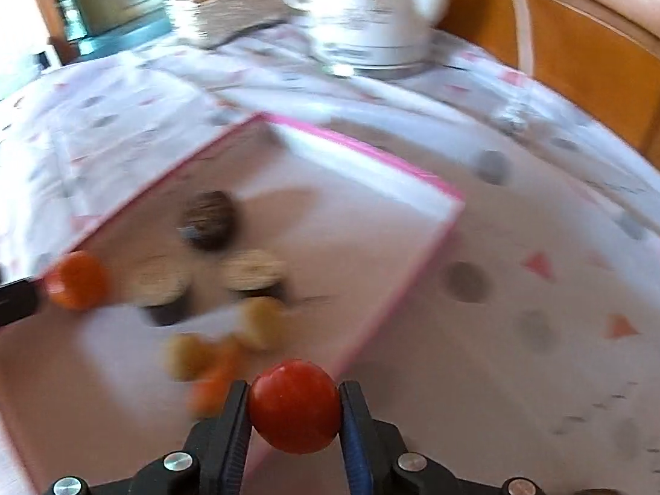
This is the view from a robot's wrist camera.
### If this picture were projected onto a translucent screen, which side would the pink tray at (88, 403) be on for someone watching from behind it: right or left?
Right.

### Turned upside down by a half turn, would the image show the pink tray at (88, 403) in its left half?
No.

